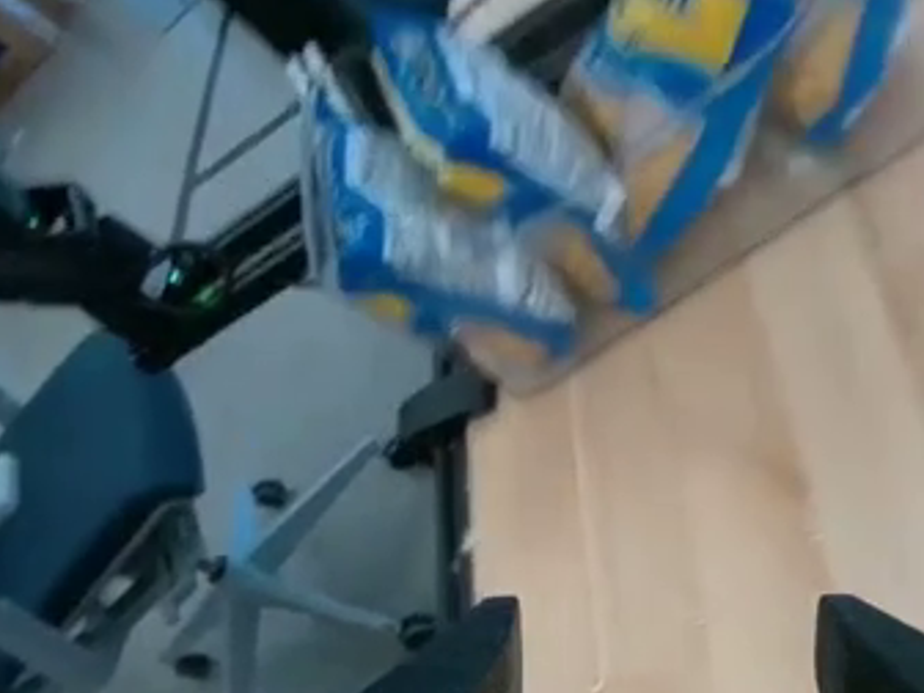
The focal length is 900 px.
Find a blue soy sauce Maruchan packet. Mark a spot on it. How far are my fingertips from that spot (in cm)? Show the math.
Where the fingertips would meet: pixel (681, 627), depth ≈ 10.9 cm
Blue soy sauce Maruchan packet: pixel (672, 72), depth ≈ 35.3 cm
Forward = object depth − fingertip depth = 35.3 − 10.9 = 24.4 cm
Right of the fingertips ≈ 2.0 cm
Down from the fingertips ≈ -17.8 cm
Straight-line distance = √(forward² + right² + down²) = √(24.4² + 2.0² + (-17.8)²) = 30.3 cm
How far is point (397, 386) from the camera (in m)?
1.851
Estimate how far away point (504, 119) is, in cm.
35.2
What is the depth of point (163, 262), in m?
0.605
